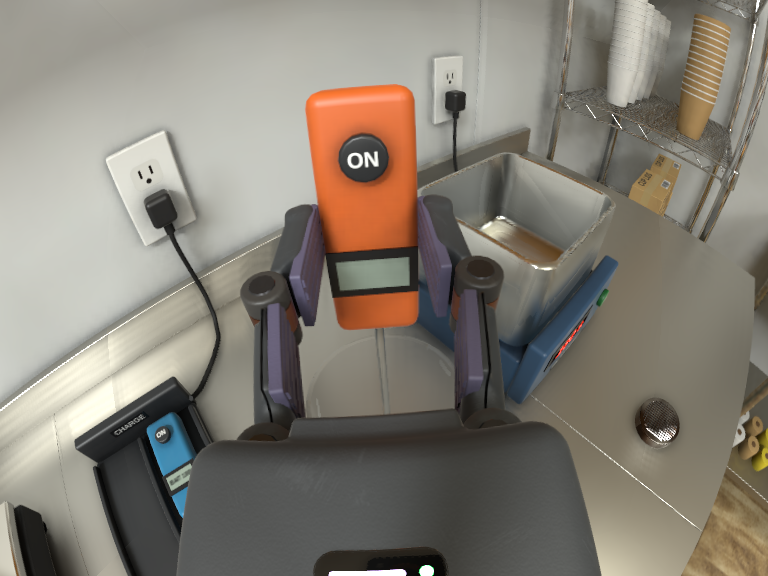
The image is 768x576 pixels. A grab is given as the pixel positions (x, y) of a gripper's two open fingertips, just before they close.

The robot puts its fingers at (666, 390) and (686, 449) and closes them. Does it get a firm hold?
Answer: No

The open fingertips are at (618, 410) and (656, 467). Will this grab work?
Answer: No

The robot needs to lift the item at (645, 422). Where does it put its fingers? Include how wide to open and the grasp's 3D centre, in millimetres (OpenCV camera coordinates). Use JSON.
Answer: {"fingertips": [[636, 397], [673, 451]], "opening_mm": 79, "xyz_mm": [293, 147, 283]}

